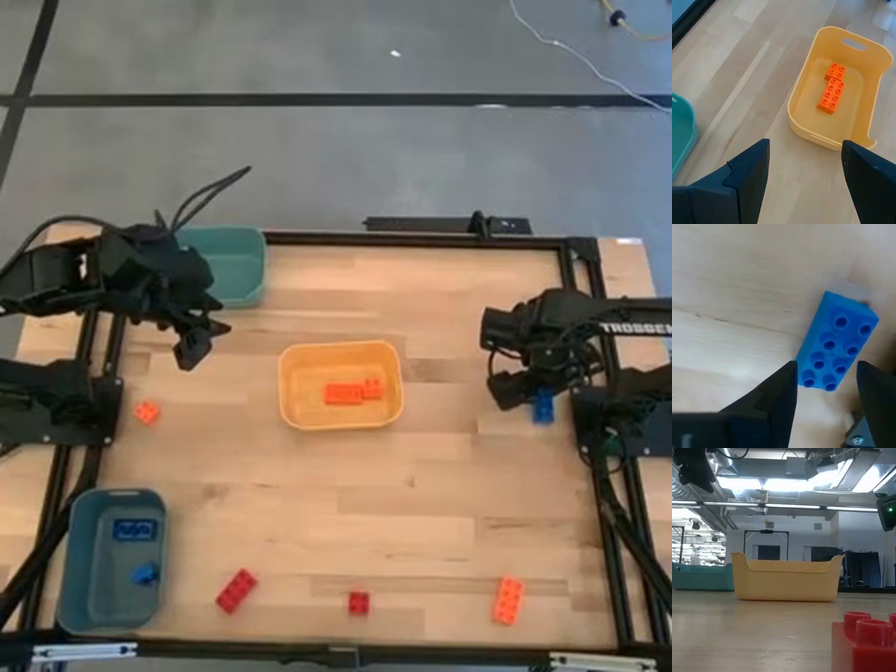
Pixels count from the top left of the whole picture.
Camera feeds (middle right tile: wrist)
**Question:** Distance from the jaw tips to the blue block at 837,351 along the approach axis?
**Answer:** 19 mm more.

